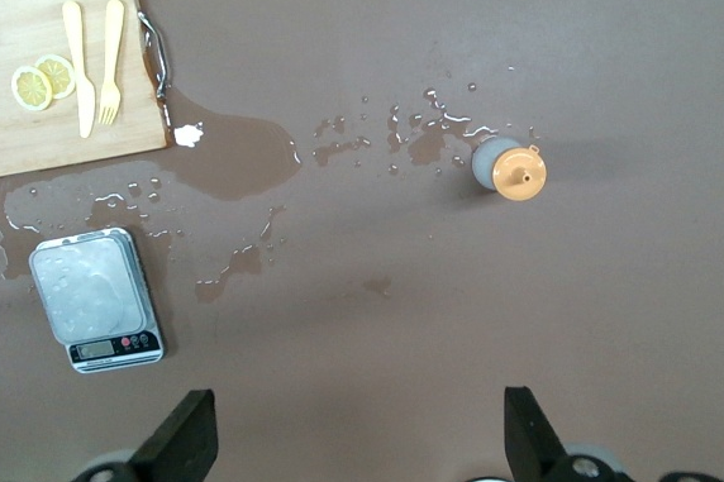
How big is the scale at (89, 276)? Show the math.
True span ≈ 20.5 cm
Edge pixels: (76, 236), (115, 368)
Span in pixels = √((115 − 76)² + (368 − 236)²) = 138 px
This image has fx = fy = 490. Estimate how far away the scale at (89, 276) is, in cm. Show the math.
Distance = focal length × true span / span in pixels = 490 × 20.5 / 138 = 72.8 cm
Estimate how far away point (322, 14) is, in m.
0.630
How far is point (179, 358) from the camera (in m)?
0.733
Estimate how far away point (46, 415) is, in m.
0.769
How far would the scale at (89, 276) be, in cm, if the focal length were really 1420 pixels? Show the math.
Distance = focal length × true span / span in pixels = 1420 × 20.5 / 138 = 210.9 cm
